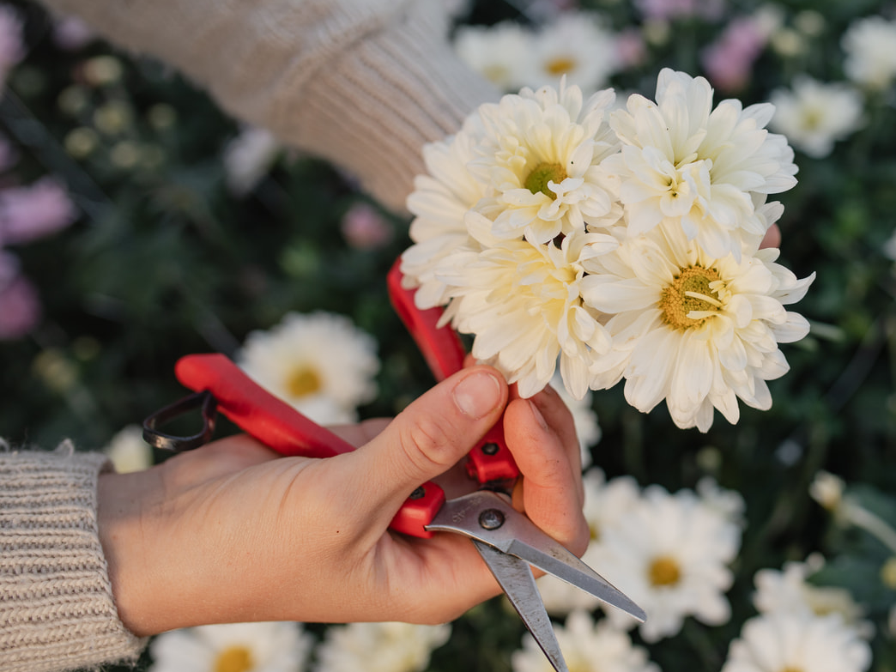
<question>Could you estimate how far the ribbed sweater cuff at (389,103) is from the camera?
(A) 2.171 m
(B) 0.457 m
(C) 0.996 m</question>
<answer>(B)</answer>
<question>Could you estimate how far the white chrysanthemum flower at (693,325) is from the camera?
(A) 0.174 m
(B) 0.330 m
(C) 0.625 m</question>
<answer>(B)</answer>
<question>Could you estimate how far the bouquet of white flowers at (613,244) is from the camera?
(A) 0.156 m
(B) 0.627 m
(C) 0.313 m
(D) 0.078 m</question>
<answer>(C)</answer>
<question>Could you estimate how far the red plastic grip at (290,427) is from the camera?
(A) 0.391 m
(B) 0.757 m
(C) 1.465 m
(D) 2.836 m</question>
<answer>(A)</answer>
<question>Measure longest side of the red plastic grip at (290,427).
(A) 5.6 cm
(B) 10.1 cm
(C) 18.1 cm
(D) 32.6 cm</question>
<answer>(B)</answer>
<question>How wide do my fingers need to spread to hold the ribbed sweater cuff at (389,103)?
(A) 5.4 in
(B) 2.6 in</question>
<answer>(B)</answer>
